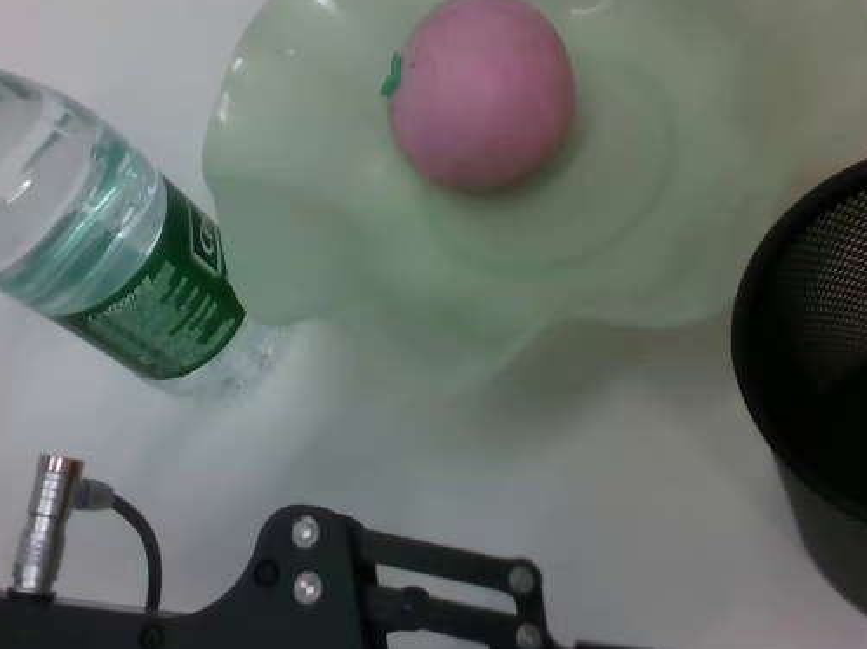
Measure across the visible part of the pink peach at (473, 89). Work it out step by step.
Real size ≈ 5.9 cm
Edge pixels: (402, 70), (573, 117)
Size in the image = √((573 − 402)² + (117 − 70)²) = 177 px
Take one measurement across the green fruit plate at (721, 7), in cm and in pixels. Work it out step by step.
Real size ≈ 20.9 cm
Edge pixels: (208, 185), (865, 6)
Size in the image = √((865 − 208)² + (185 − 6)²) = 681 px
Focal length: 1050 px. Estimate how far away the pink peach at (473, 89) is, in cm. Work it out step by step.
Depth = focal length × real size ÷ size in the image = 1050 × 5.9 ÷ 177 = 35.0 cm
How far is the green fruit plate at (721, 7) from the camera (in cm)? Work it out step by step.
Depth = focal length × real size ÷ size in the image = 1050 × 20.9 ÷ 681 = 32.2 cm
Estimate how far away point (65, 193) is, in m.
0.30
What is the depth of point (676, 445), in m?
0.31
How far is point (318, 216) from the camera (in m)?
0.38
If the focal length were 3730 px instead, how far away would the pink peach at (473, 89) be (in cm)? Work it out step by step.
Depth = focal length × real size ÷ size in the image = 3730 × 5.9 ÷ 177 = 124.3 cm
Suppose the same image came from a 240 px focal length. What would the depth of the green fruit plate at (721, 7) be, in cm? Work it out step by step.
Depth = focal length × real size ÷ size in the image = 240 × 20.9 ÷ 681 = 7.4 cm
